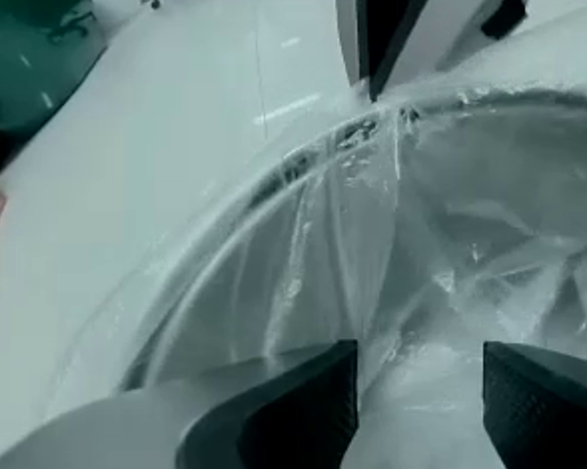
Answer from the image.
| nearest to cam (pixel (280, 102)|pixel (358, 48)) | pixel (358, 48) |
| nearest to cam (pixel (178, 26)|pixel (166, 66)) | pixel (166, 66) |
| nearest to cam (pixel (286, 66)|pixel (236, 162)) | pixel (236, 162) |
